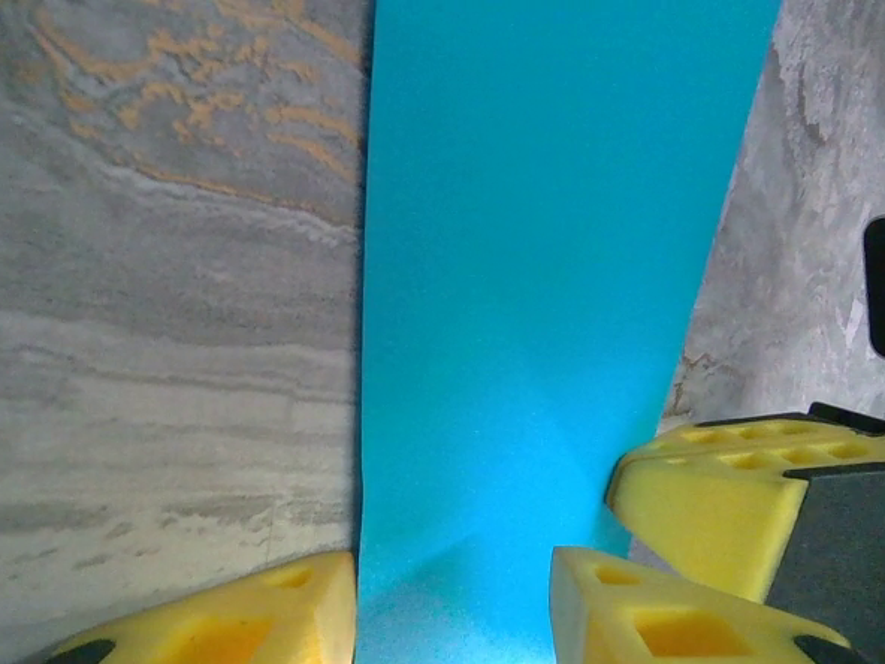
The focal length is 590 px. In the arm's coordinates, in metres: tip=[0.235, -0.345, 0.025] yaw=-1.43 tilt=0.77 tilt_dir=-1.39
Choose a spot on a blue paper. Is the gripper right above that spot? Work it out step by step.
Blue paper: pixel (555, 142)
Spot straight below the gripper: (406, 547)
Error right in the image ≈ 0.032 m
Error up in the image ≈ 0.063 m
Image right, in the arm's axes = (cos(yaw), sin(yaw)) = (cos(-1.43), sin(-1.43)) = (0.140, -0.990)
Image up, in the arm's axes = (-sin(yaw), cos(yaw)) = (0.990, 0.140)
Move = error right · image right + error up · image up = 0.032 · (0.140, -0.990) + 0.063 · (0.990, 0.140) = (0.067, -0.023) m
New position = tip + move = (0.235, -0.345) + (0.067, -0.023) = (0.302, -0.368) m
Length of the move = √(0.067² + (-0.023)²) = 0.071 m
Lined up (within 0.02 m)? 0.071 ≥ 0.02, so no
